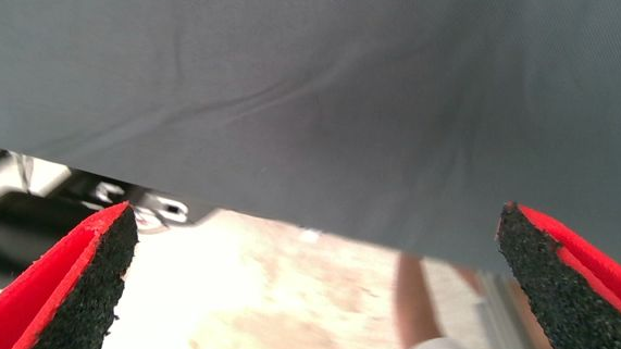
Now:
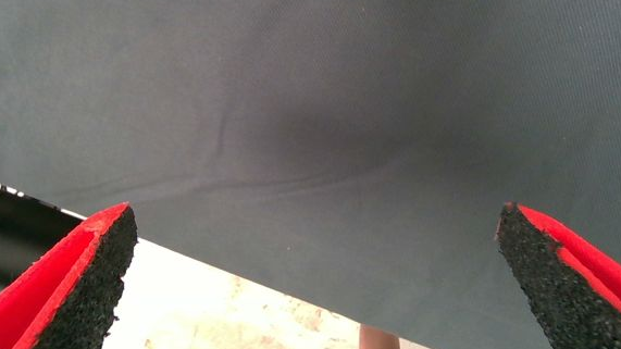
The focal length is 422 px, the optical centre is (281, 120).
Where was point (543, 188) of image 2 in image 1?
[492, 64]
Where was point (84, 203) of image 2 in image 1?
[68, 153]
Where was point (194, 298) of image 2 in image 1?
[231, 294]
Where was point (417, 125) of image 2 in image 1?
[355, 17]
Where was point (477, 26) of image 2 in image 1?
out of view
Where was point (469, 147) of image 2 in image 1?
[410, 32]
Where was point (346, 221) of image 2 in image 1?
[312, 131]
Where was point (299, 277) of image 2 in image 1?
[281, 199]
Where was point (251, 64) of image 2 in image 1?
out of view
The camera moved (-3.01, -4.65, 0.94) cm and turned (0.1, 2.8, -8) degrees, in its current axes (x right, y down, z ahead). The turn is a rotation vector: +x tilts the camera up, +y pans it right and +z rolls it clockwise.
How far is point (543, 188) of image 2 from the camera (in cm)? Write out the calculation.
Match in image 1: (492, 64)
Lens distortion: small
Without the rotation = (492, 64) rotated by (-0.1, -2.8, 8) degrees = (472, 94)
Shift in y = 94 - 188 = -94 px
Pixels from centre = 94 - 120 = -26 px
Depth = (focal length * move down - pixels from centre * move ahead) / shift = (422 * (-4.65) - (-26) * 0.94) / (-94) = (-1962.3 - (-24.44)) / (-94) = -1937.86 / (-94) = 20.6 cm
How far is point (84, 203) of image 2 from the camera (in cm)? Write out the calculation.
Match in image 1: (68, 153)
Lens distortion: small
Without the rotation = (68, 153) rotated by (-0.1, -2.8, 8) degrees = (39, 122)
Shift in y = 122 - 203 = -81 px
Pixels from centre = 122 - 120 = 2 px
Depth = (focal length * move down - pixels from centre * move ahead) / shift = (422 * (-4.65) - 2 * 0.94) / (-81) = (-1962.3 - 1.88) / (-81) = -1964.18 / (-81) = 24.2 cm
